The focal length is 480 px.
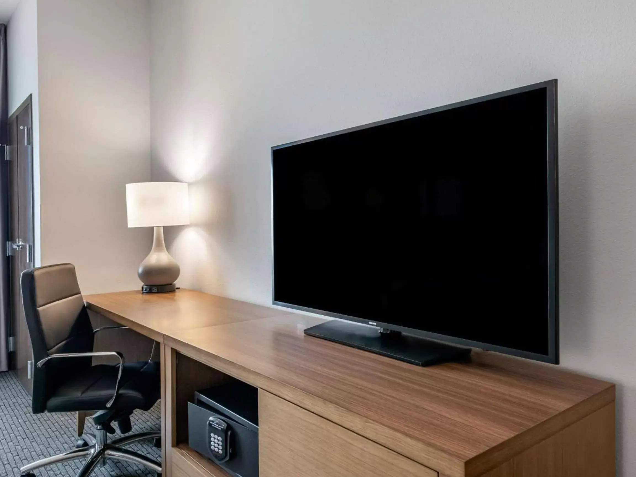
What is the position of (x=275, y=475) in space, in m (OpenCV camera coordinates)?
(-0.11, 0.58, 1.17)

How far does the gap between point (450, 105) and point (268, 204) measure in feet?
3.80

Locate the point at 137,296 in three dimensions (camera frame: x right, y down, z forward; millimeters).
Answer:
(-1026, 327, 2667)

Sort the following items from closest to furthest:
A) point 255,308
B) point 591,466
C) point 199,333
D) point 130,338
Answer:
point 591,466 < point 199,333 < point 255,308 < point 130,338

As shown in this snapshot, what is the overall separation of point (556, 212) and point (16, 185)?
350cm

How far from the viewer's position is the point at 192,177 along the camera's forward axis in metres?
2.81

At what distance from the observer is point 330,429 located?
1.01 m

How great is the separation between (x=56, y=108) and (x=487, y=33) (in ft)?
8.24

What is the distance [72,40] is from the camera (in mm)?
2889

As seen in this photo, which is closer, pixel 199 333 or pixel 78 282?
pixel 199 333

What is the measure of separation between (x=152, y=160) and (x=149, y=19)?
0.97m

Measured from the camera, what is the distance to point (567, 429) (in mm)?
988

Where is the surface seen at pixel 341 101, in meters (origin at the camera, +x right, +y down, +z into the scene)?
(0.09, -0.53, 1.87)

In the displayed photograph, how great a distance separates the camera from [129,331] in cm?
273

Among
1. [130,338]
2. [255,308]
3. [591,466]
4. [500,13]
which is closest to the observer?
[591,466]

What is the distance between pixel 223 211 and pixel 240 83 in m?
0.66

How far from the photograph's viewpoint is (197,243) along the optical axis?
9.16 ft

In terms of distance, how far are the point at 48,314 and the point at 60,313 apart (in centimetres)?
10

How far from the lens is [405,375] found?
1.20 metres

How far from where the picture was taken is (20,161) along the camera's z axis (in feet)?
10.4

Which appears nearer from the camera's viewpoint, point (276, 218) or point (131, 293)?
point (276, 218)

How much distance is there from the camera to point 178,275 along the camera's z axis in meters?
2.76

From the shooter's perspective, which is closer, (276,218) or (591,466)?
(591,466)
